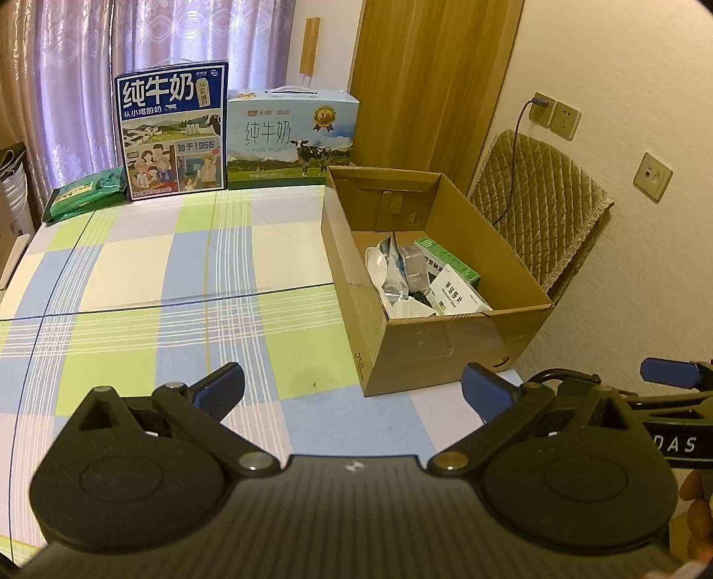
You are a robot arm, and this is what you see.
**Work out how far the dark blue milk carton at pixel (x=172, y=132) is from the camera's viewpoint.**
The range from the camera to the dark blue milk carton at pixel (x=172, y=132) is 0.530 m.

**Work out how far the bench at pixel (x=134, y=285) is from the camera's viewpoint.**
The range from the camera to the bench at pixel (x=134, y=285) is 0.431 m.

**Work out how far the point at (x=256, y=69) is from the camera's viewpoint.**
The range from the camera to the point at (x=256, y=69) is 1.224 m.

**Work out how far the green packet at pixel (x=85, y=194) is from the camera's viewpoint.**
The range from the camera to the green packet at pixel (x=85, y=194) is 0.513 m.

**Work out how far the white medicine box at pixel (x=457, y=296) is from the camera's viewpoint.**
The range from the camera to the white medicine box at pixel (x=457, y=296) is 0.404 m.

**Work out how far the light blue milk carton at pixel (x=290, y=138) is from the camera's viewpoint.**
The range from the camera to the light blue milk carton at pixel (x=290, y=138) is 0.631 m.

